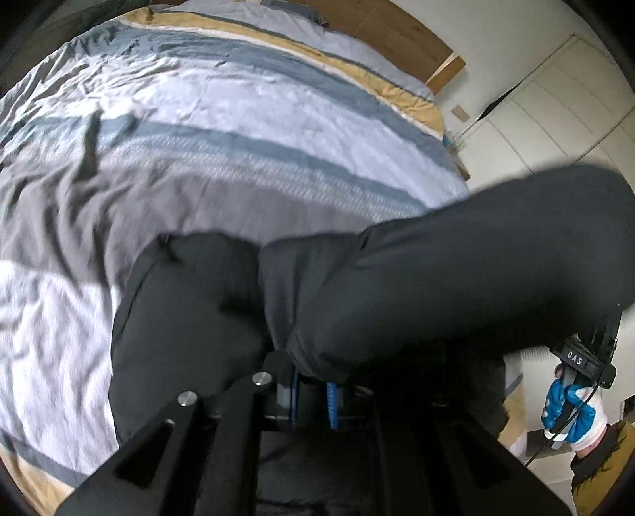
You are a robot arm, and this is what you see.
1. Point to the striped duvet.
[246, 131]
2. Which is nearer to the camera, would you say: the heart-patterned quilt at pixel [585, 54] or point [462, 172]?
I don't see the heart-patterned quilt anywhere in the frame.
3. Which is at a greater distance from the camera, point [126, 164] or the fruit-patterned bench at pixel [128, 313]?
I can't find the fruit-patterned bench in this picture.
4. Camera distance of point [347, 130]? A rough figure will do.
approximately 51 centimetres
